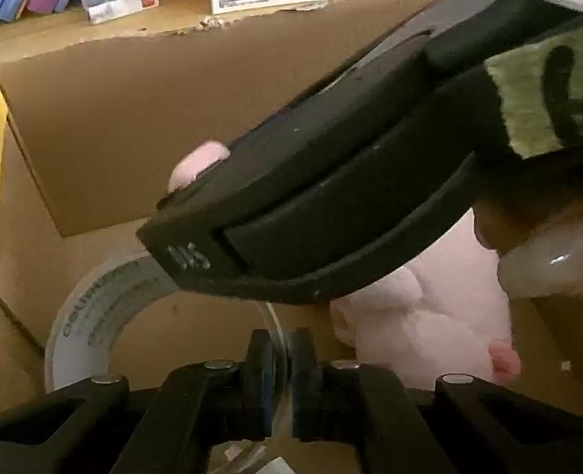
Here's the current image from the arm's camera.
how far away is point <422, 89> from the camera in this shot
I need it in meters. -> 0.058 meters
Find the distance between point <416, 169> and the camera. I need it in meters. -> 0.062 meters
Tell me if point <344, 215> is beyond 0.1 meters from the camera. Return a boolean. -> False
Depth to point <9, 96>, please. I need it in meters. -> 0.192 meters
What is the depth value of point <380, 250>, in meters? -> 0.066 meters
